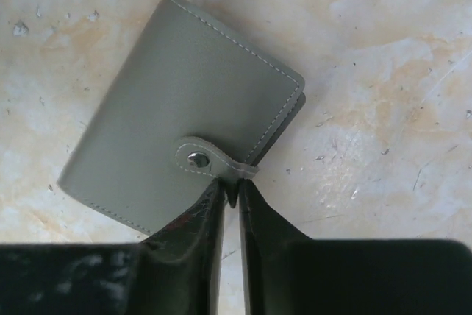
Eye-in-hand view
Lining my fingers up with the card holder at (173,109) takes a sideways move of 1.2 inches left.
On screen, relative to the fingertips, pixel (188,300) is lower.
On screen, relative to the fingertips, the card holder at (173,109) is higher.
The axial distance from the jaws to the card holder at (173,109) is 1.5 inches.
